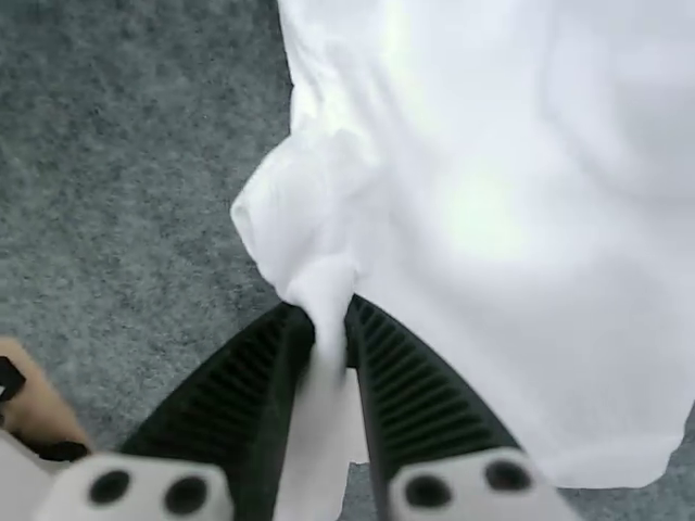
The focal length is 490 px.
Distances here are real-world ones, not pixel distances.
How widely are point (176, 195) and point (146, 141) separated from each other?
0.019 metres

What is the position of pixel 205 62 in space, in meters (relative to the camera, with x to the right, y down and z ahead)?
(-0.040, -0.056, 0.145)

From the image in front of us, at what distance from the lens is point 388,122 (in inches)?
5.74

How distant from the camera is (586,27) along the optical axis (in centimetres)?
13.6

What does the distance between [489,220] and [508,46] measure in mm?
52

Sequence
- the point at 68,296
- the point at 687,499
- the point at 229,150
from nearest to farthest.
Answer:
the point at 229,150
the point at 68,296
the point at 687,499

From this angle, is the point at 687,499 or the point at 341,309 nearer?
the point at 341,309

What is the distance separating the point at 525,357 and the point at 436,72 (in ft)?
0.346

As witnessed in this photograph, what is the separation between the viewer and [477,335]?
0.176 meters

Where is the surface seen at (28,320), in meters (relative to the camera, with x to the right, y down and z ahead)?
(-0.121, 0.026, 0.191)

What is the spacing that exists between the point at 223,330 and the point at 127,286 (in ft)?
0.126

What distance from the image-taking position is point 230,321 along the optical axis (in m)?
0.189

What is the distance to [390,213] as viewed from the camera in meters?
0.157

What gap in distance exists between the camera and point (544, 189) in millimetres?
156

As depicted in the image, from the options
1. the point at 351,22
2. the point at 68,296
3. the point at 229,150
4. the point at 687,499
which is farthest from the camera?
the point at 687,499

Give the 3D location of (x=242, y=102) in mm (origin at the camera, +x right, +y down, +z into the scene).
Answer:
(-30, -46, 150)

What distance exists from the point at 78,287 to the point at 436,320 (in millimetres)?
131

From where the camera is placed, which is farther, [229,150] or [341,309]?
[229,150]

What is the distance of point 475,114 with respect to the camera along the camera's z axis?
0.146m

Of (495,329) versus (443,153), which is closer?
(443,153)

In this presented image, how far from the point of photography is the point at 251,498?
8.0cm

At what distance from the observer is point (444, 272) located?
0.166m
